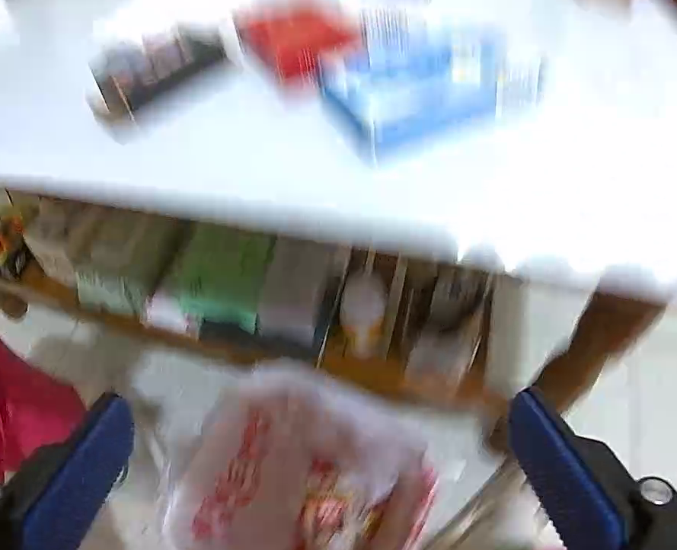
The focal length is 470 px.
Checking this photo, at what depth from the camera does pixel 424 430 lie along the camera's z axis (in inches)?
25.39

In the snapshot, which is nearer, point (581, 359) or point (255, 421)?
point (581, 359)

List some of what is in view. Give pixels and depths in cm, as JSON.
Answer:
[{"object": "table", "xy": [247, 157], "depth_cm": 23.1}, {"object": "blurred boxes", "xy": [423, 89], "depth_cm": 22.1}]

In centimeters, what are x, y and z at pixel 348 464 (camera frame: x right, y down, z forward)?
(1.3, 23.0, 53.9)

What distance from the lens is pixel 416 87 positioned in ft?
0.73

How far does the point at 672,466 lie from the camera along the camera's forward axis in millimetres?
573

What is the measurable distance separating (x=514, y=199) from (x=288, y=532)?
1.662 feet

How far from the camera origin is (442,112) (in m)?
0.21

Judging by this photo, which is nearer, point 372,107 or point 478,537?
point 372,107

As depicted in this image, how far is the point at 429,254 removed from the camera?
201 mm

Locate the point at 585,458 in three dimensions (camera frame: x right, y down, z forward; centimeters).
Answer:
(5.2, 3.8, 8.2)

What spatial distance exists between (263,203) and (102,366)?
662 millimetres

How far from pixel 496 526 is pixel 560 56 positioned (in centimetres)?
50.0

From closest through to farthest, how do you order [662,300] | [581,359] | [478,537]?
[662,300] < [581,359] < [478,537]

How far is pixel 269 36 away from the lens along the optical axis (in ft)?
0.87

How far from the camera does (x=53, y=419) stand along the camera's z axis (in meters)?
0.39

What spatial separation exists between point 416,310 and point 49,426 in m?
0.40

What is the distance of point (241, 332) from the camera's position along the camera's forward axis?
1.790 ft
